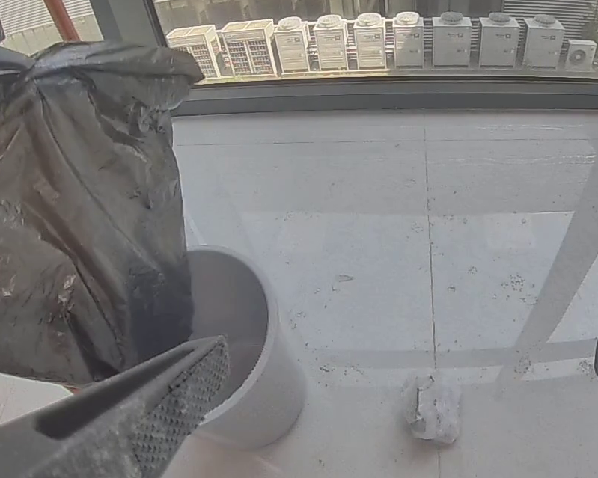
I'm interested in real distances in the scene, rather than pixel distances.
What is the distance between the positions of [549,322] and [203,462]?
0.594 metres

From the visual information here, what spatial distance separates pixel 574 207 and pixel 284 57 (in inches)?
34.62

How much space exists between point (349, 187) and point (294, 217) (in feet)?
0.471

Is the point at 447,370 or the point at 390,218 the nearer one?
the point at 447,370

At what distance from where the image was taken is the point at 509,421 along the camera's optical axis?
491mm

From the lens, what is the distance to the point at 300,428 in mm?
583

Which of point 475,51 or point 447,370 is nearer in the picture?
point 447,370

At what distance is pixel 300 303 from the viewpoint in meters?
0.718

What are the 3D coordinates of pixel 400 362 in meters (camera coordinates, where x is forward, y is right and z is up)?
(0.613, 0.155, -0.204)

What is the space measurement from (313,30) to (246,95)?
277 mm

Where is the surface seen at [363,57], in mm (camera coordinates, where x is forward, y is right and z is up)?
(1001, 164, 505)

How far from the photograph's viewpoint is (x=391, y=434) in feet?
1.786

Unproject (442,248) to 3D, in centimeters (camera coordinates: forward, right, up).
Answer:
(72.6, 27.7, -2.5)

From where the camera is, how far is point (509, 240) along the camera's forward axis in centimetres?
69.3

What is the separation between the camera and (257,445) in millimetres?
558

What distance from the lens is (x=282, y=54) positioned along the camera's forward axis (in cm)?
105.5

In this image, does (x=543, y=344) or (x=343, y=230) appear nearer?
(x=543, y=344)

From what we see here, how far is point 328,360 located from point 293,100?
2.420 ft

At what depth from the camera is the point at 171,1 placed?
98.9 cm

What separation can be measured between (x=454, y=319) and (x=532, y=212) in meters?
0.309

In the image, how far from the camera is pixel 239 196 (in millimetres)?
915
